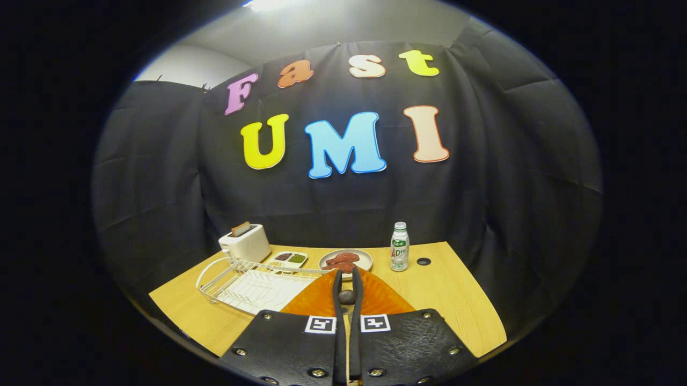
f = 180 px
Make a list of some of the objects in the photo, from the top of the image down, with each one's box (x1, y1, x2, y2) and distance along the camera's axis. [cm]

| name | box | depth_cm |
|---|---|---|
| colorful letter cutout | [225, 73, 258, 115] | 73.7 |
| colorful letter cutout | [403, 106, 450, 162] | 66.5 |
| colorful letter cutout | [304, 112, 386, 179] | 70.8 |
| colorful letter cutout | [240, 114, 289, 169] | 80.4 |
| white bottle | [390, 222, 410, 272] | 51.0 |
| white toaster | [218, 224, 271, 263] | 63.2 |
| round white plate | [319, 249, 372, 280] | 62.1 |
| white divided food tray | [265, 251, 308, 273] | 64.7 |
| white wire dish rack | [196, 257, 328, 315] | 45.9 |

